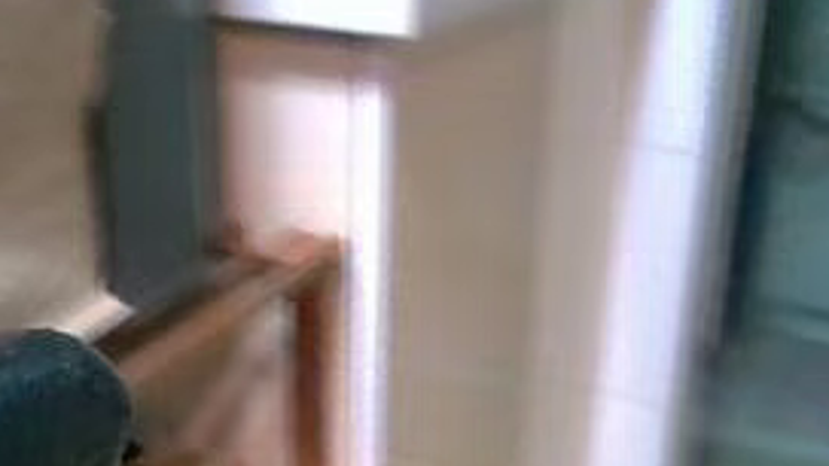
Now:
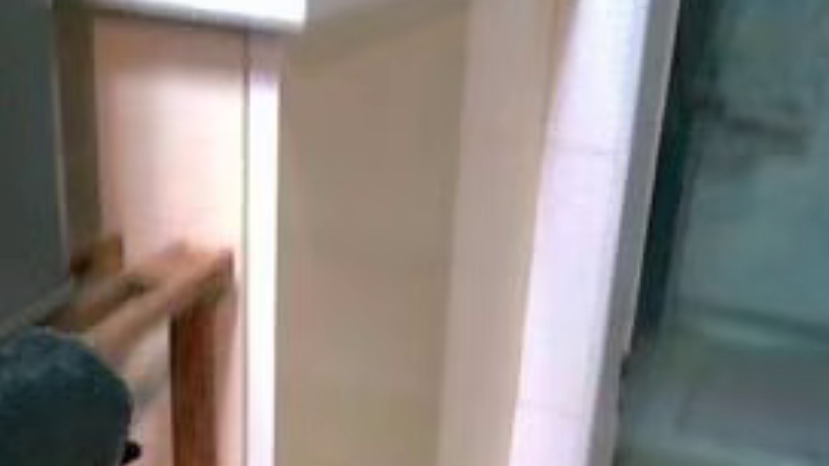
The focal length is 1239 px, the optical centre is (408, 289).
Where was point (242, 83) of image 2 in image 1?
[347, 89]
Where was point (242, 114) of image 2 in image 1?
[347, 116]
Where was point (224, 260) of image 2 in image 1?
[333, 247]
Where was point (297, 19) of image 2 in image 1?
[400, 32]
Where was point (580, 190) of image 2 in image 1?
[660, 189]
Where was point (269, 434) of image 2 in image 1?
[375, 404]
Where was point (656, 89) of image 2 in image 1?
[733, 93]
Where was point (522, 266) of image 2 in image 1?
[605, 261]
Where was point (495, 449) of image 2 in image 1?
[579, 434]
